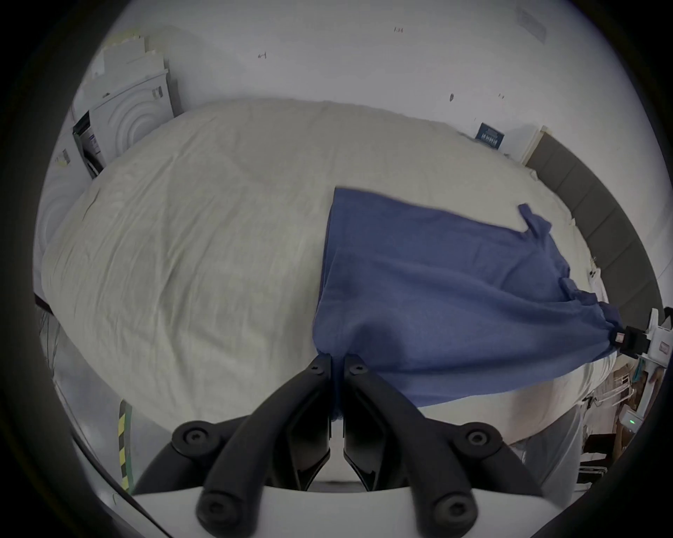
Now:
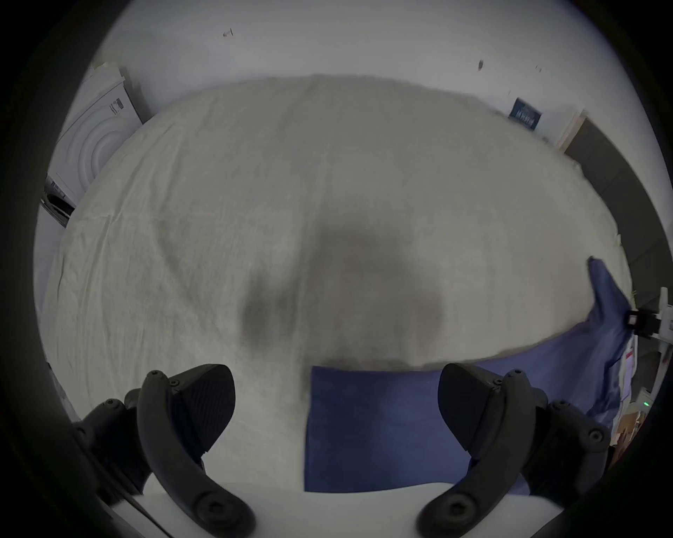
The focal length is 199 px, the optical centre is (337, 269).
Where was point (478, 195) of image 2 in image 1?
[422, 163]
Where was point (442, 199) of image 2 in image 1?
[398, 160]
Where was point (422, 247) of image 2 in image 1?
[385, 172]
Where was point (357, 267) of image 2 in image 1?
[352, 173]
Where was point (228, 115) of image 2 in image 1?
[269, 116]
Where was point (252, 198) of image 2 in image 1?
[298, 149]
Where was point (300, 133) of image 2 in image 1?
[321, 130]
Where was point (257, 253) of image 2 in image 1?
[303, 165]
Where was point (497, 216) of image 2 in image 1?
[433, 172]
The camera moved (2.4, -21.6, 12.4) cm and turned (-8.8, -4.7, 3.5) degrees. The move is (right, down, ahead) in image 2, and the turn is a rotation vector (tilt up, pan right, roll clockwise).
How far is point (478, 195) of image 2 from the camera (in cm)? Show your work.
In image 1: (422, 163)
Lens distortion: too large to triangulate
Depth ≈ 20.4 cm
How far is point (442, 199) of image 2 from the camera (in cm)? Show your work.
In image 1: (398, 160)
Lens distortion: too large to triangulate
Depth ≈ 19.7 cm
